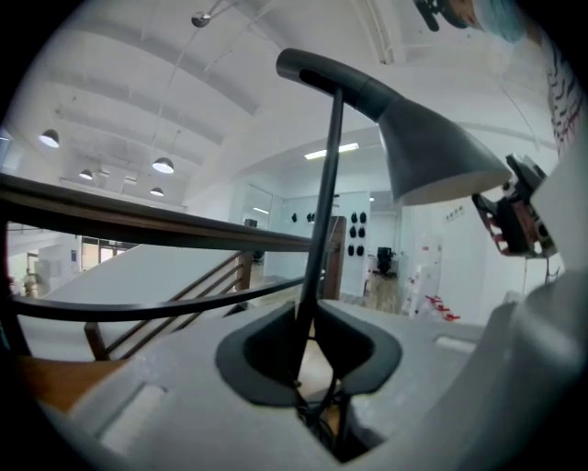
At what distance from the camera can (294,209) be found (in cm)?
432.0

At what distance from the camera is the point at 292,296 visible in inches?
102.85

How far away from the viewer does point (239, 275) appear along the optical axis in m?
2.055

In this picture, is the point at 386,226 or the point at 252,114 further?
the point at 386,226

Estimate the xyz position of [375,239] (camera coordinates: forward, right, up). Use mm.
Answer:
(4798, 2751, -229)

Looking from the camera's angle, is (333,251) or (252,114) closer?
(333,251)

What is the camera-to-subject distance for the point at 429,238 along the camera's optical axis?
161.2 cm

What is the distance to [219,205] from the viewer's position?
3.366m

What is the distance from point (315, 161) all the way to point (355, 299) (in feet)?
13.051

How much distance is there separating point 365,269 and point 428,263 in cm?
148.3

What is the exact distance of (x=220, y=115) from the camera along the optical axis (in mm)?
2565

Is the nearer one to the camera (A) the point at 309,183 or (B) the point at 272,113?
(B) the point at 272,113

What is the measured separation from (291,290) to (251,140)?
337.4 centimetres

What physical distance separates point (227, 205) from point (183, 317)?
2.556m

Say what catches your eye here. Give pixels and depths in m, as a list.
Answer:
- thin lamp stem [322,212]: 0.115 m

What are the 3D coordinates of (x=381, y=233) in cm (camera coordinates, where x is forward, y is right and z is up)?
(470.4, 296.8, 1.0)

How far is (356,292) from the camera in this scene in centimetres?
298.1

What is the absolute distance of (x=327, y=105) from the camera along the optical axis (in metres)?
1.523
